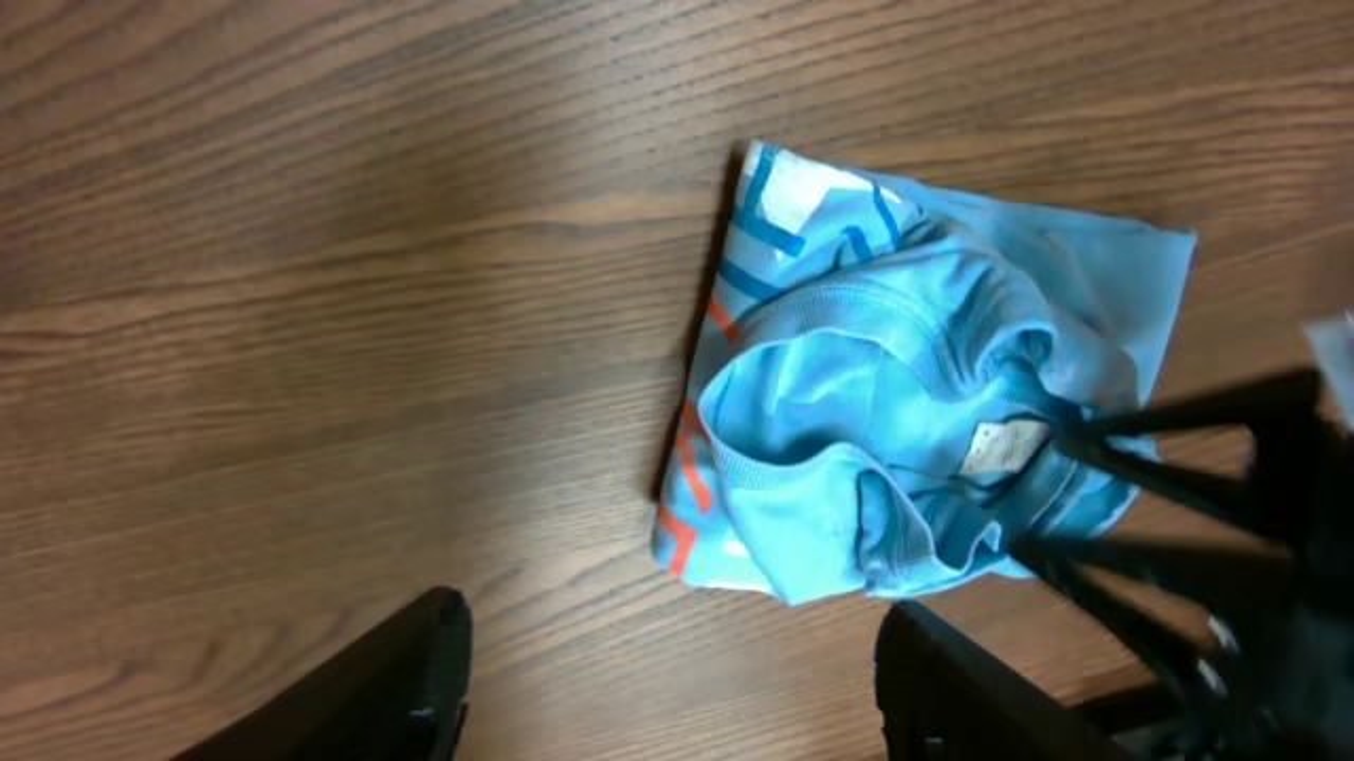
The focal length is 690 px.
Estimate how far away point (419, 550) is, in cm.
32.2
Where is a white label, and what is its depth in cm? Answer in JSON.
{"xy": [1008, 440], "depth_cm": 29.9}
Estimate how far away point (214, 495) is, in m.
0.296
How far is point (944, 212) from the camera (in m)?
0.284
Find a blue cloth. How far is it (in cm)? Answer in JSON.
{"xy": [927, 313], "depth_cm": 26.0}
